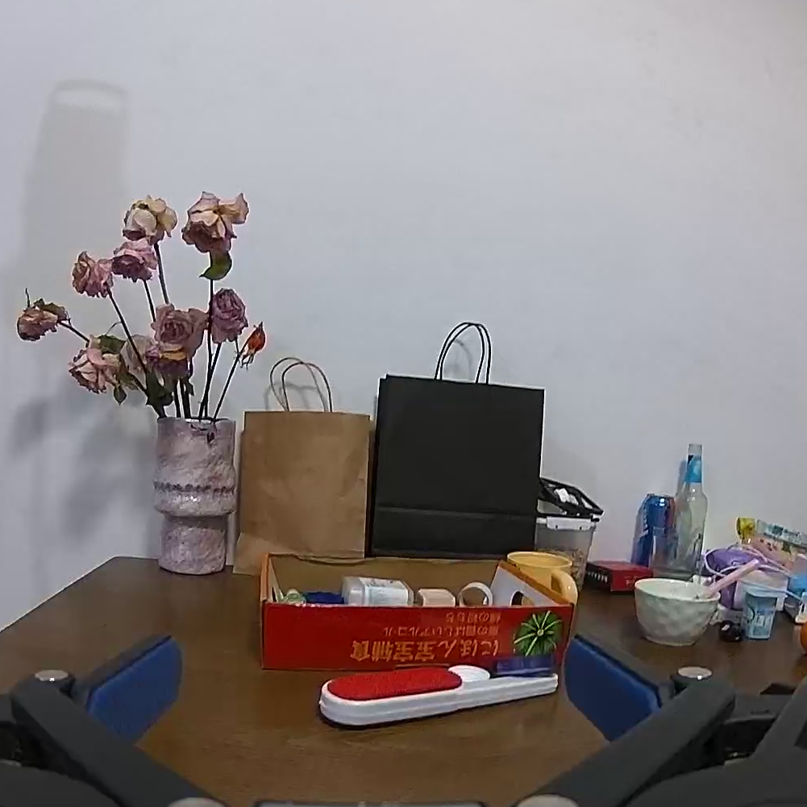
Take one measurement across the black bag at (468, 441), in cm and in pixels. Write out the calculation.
True size ≈ 25.8 cm
Edge pixels: (375, 436), (541, 445)
Size in the image = √((541 - 375)² + (445 - 436)²) = 166 px
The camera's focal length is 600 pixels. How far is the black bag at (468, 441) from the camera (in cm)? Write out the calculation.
Distance = focal length × true size / size in the image = 600 × 25.8 / 166 = 93.3 cm
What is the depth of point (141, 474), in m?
0.995
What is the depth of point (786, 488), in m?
1.067
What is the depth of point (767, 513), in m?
1.071
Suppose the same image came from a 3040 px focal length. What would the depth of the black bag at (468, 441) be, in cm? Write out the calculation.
Distance = focal length × true size / size in the image = 3040 × 25.8 / 166 = 472.5 cm
